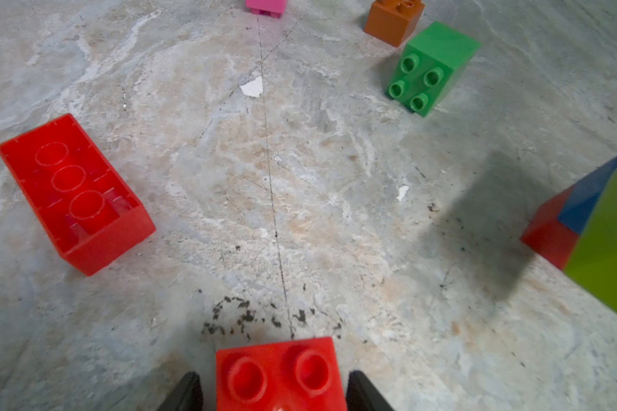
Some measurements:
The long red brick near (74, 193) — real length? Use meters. roughly 0.066 m
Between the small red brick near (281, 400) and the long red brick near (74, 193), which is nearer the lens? the small red brick
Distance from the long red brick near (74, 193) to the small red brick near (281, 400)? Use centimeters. roughly 10.9 cm
